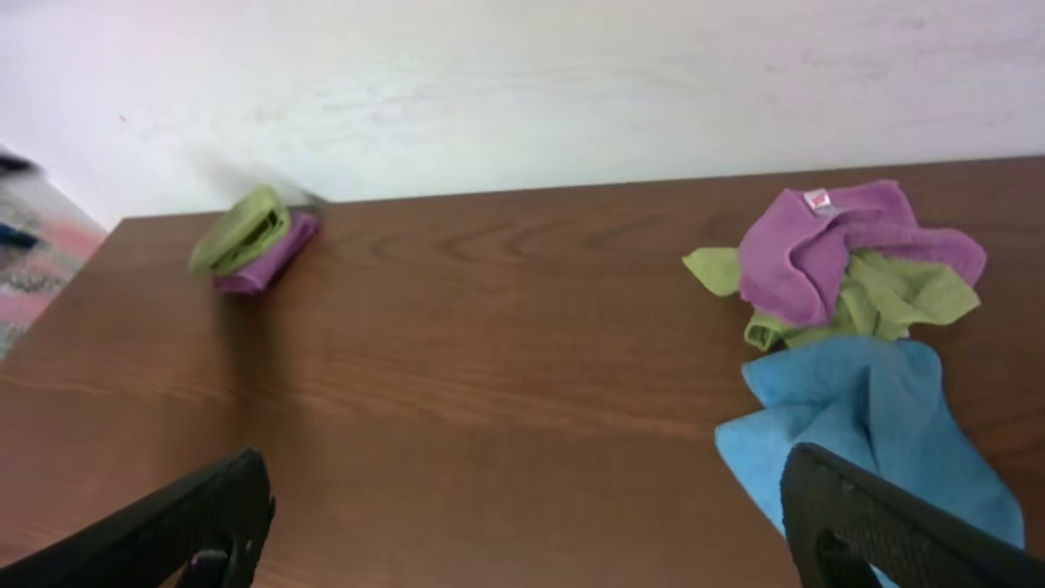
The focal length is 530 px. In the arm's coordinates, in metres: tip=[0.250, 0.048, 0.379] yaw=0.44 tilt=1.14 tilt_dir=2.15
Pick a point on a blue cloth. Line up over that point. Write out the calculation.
Blue cloth: pixel (846, 391)
Going straight down, the gripper lands: below the picture
Gap right in the picture ~ 0.172 m
Gap up in the picture ~ 0.175 m
Picture right, in the arm's axes = (cos(yaw), sin(yaw)) = (cos(0.44), sin(0.44)) = (0.905, 0.426)
Picture up, in the arm's axes = (-sin(yaw), cos(yaw)) = (-0.426, 0.905)
Move = gap right * picture right + gap up * picture up = 0.172 * (0.905, 0.426) + 0.175 * (-0.426, 0.905) = (0.081, 0.232) m
New position = tip + move = (0.250, 0.048) + (0.081, 0.232) = (0.331, 0.280) m
Distance to move = sqrt(0.081**2 + 0.232**2) = 0.246 m
Lined up before moving (within 0.02 m)? 0.246 >= 0.02, so no
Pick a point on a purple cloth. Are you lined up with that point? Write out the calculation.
Purple cloth: pixel (795, 244)
Going straight down, the gripper lands: below the picture
Gap right in the picture ~ 0.164 m
Gap up in the picture ~ 0.292 m
Picture right, in the arm's axes = (cos(yaw), sin(yaw)) = (cos(0.44), sin(0.44)) = (0.905, 0.426)
Picture up, in the arm's axes = (-sin(yaw), cos(yaw)) = (-0.426, 0.905)
Move = gap right * picture right + gap up * picture up = 0.164 * (0.905, 0.426) + 0.292 * (-0.426, 0.905) = (0.024, 0.334) m
New position = tip + move = (0.250, 0.048) + (0.024, 0.334) = (0.274, 0.382) m
Distance to move = sqrt(0.024**2 + 0.334**2) = 0.335 m
Lined up (within 0.02 m)? 0.335 >= 0.02, so no
